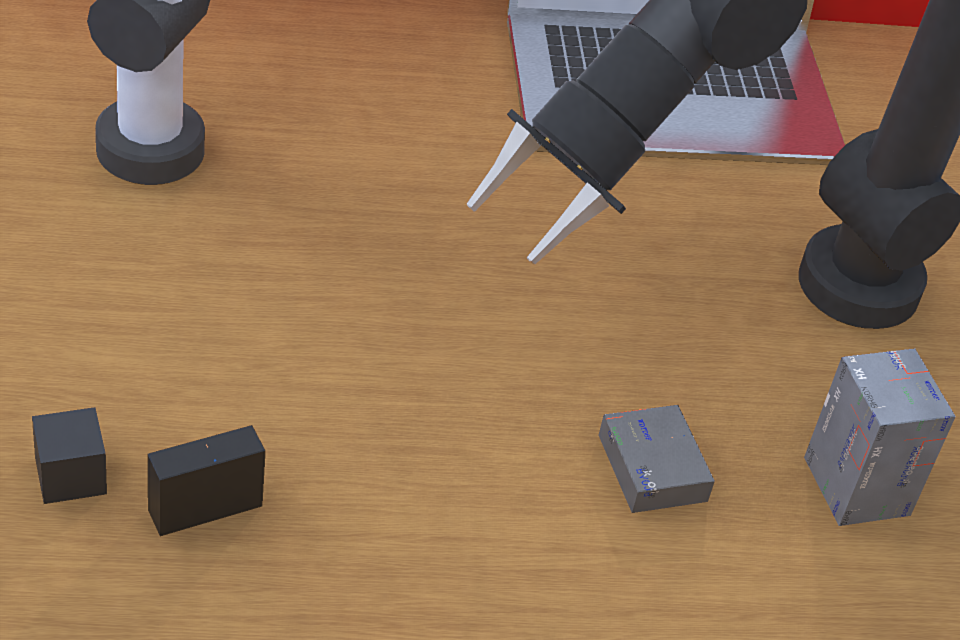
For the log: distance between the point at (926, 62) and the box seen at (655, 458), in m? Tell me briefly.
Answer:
About 0.41 m apart.
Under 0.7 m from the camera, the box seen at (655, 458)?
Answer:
no
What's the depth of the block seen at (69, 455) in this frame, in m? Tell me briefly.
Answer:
Close to 1.40 m.
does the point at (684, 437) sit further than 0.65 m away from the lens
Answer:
yes
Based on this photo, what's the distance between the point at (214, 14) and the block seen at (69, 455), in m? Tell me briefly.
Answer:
approx 0.68 m
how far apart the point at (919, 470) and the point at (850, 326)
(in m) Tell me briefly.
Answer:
0.24 m or so.
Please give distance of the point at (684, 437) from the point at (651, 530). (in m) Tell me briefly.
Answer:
Just about 0.09 m.
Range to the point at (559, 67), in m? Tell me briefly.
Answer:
Approximately 1.91 m.
